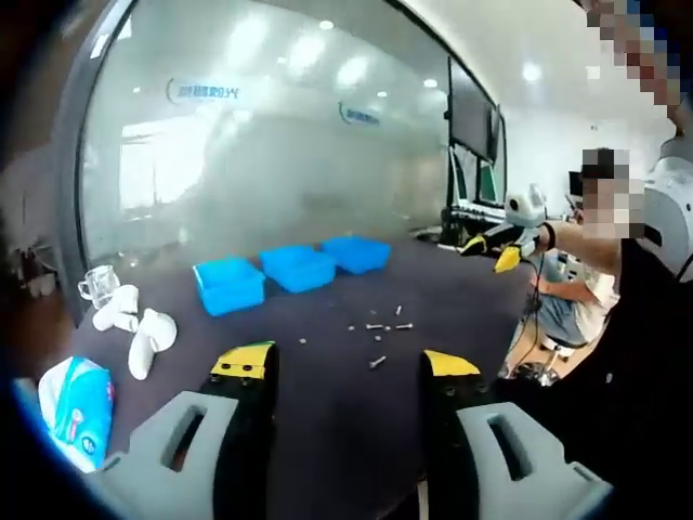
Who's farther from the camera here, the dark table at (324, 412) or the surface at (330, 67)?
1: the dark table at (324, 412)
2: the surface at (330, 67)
2

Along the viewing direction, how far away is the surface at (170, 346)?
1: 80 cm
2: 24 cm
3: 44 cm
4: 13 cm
2

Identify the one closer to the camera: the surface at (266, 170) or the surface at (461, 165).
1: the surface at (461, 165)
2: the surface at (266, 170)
2

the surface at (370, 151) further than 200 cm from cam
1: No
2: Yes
1

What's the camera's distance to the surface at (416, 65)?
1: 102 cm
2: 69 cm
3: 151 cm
1

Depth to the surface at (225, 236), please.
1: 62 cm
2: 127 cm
1

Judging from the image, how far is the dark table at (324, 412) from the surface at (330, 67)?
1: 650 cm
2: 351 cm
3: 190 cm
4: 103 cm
4

